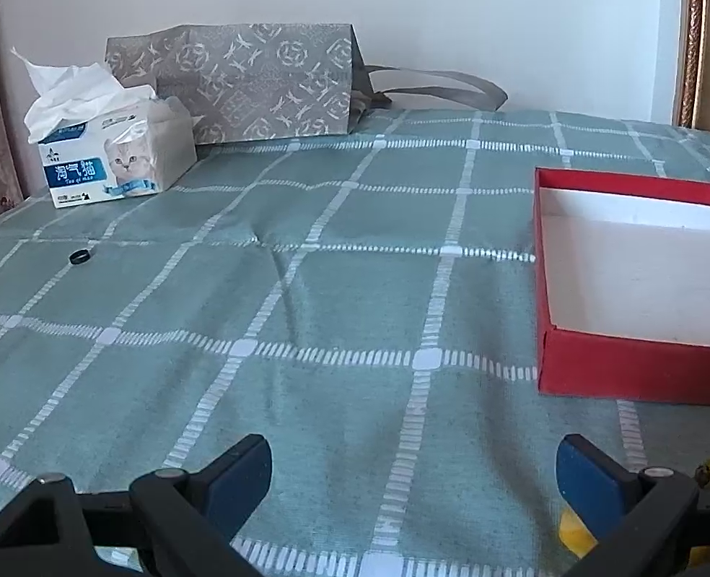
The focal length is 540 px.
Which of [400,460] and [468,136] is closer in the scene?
[400,460]

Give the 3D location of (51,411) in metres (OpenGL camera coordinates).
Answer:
(-0.151, -0.058, -0.231)

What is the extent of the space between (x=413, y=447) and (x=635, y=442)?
0.289 feet

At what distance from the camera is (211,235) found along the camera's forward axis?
0.38 m

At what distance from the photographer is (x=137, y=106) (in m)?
0.43

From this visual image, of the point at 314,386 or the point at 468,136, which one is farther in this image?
the point at 468,136

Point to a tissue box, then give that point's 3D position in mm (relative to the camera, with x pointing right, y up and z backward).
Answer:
(115, 161), at (-218, 115, -445)

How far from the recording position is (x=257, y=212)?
40.1 cm

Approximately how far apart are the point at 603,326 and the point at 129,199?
0.41 m

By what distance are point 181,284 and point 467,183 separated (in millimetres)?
235

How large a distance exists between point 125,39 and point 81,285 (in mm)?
353

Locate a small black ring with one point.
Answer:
(81, 257)

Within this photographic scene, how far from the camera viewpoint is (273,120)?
532mm

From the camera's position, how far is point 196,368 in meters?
0.25

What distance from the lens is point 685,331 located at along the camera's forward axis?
23.4cm

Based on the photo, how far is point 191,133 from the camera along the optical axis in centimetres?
51.7

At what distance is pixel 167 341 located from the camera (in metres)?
0.27

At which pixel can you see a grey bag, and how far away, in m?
(249, 81), 0.532 m

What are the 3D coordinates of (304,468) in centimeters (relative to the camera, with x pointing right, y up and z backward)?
(-2.0, -6.7, -19.4)

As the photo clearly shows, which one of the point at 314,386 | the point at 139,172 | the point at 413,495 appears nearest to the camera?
the point at 413,495
